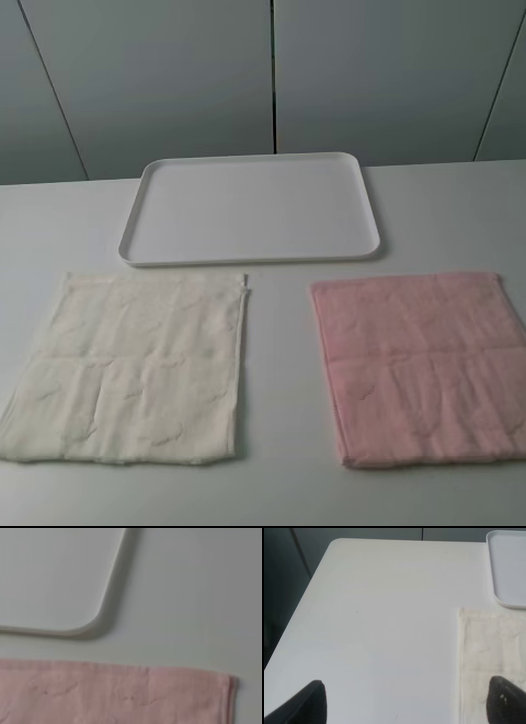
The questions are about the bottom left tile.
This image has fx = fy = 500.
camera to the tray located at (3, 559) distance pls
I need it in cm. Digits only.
59.3

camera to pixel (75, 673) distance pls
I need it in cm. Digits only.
46.9

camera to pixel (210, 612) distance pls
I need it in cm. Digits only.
51.7

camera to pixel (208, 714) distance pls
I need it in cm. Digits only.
42.6

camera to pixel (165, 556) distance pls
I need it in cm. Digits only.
58.4

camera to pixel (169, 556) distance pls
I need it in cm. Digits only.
58.4

